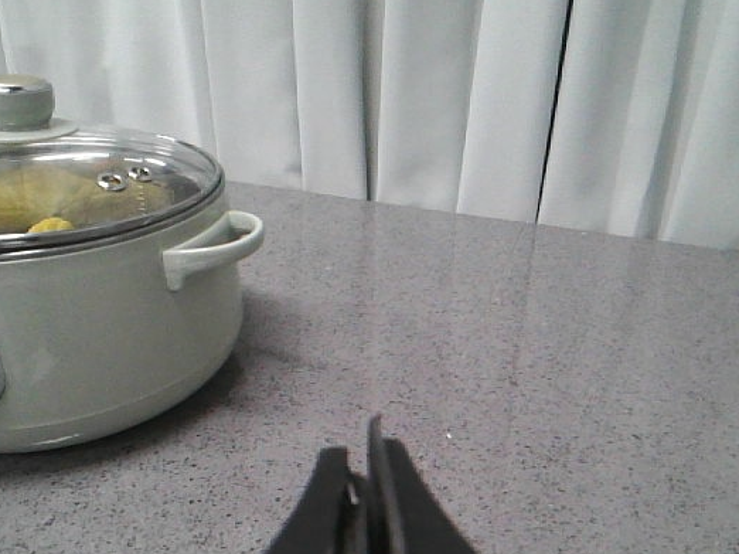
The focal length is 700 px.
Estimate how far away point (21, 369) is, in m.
0.365
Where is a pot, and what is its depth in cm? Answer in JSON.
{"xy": [74, 298], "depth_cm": 36.0}
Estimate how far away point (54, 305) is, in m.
0.357
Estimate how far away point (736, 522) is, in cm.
38.2
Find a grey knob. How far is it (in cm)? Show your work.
Location: (7, 102)
Edges: (10, 74), (10, 131)
Apparent size = 131 - 74 = 57 px
True size: about 3.8 cm
Depth = focal length * true size / apparent size = 700 * 3.8 / 57 = 46.7 cm
